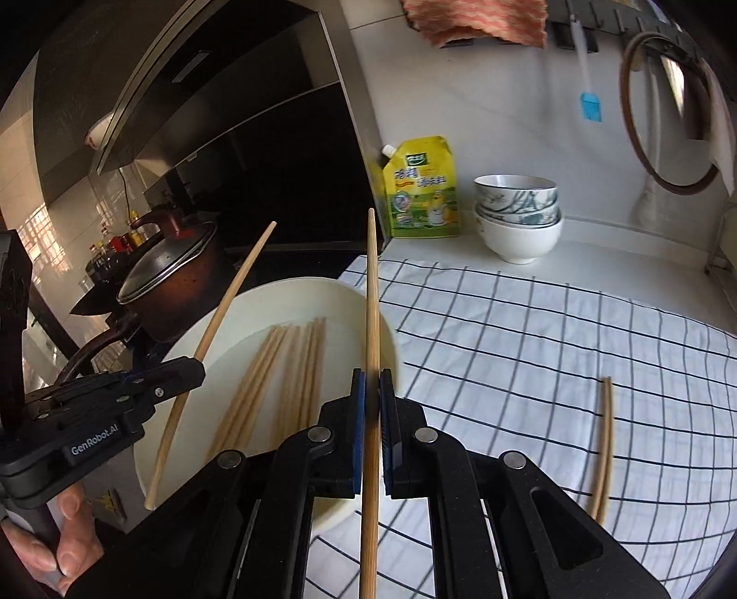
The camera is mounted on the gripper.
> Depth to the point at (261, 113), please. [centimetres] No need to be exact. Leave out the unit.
38
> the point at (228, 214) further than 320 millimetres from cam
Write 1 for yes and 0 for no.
1
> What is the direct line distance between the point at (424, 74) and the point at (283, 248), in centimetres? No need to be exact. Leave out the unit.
45
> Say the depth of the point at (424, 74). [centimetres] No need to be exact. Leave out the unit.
32
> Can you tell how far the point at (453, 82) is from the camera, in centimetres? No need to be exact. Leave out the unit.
31
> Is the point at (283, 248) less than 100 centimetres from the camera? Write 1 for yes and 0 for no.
1
